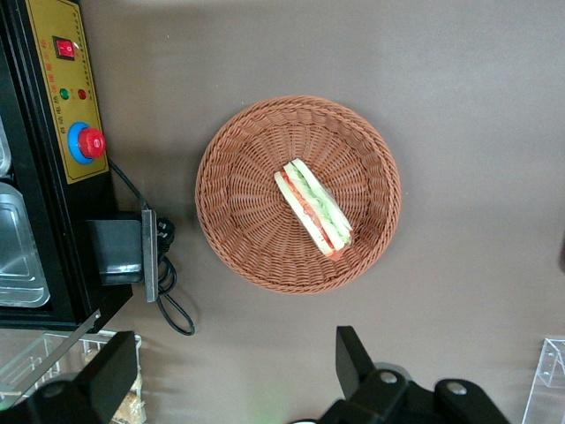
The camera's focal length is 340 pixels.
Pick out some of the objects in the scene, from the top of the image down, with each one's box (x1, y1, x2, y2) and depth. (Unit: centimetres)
brown wicker basket: [196, 96, 401, 293]; 54.7 cm
clear plastic container: [0, 117, 11, 178]; 42.9 cm
sandwich: [274, 158, 352, 261]; 43.8 cm
clear plastic container: [0, 183, 49, 308]; 49.3 cm

